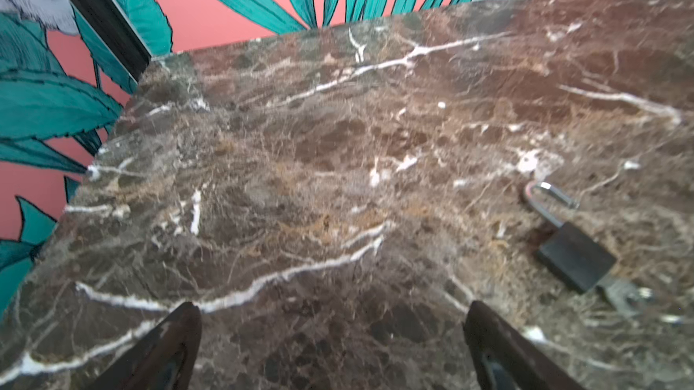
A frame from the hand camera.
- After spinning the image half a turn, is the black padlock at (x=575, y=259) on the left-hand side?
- yes
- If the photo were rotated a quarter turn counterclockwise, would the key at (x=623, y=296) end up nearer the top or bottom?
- top
